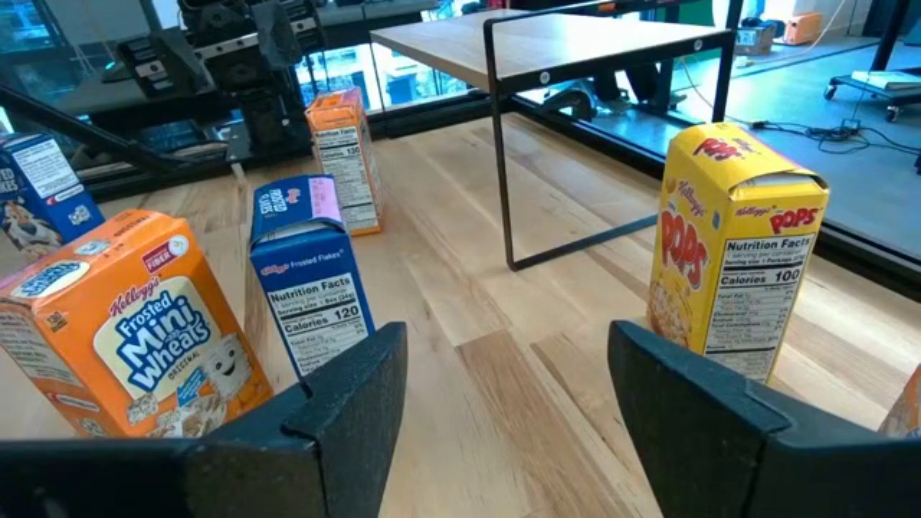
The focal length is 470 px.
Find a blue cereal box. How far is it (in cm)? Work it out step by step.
Pixel: (302, 258)
Edges: (262, 286), (354, 260)
Apparent size = sqrt((354 - 262)^2 + (286 - 260)^2) = 96 px
Actual size ≈ 4.0 cm
Depth = focal length * actual size / apparent size = 470 * 4.0 / 96 = 19.6 cm
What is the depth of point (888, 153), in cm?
238.0
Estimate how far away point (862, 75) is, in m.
3.054
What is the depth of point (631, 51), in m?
0.325
